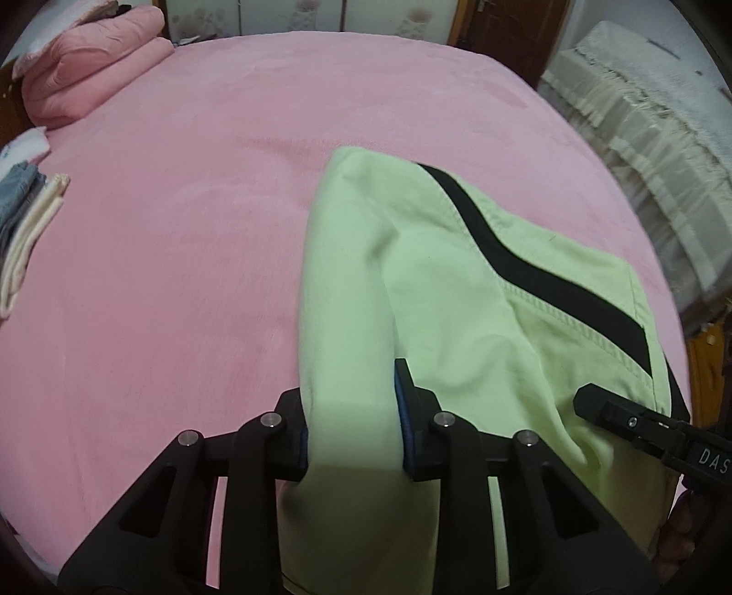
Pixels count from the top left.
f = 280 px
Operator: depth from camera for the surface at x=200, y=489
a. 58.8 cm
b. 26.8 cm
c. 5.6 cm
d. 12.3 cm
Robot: c. 5.6 cm
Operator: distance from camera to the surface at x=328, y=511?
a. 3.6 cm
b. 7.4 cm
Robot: b. 7.4 cm
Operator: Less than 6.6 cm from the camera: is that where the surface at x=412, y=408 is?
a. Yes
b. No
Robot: b. No
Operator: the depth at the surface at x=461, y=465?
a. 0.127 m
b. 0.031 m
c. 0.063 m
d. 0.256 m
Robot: c. 0.063 m
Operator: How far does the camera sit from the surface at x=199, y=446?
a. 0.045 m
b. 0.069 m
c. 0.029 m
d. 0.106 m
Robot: b. 0.069 m
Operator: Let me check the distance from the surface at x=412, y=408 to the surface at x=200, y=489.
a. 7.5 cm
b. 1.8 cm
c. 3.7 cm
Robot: a. 7.5 cm
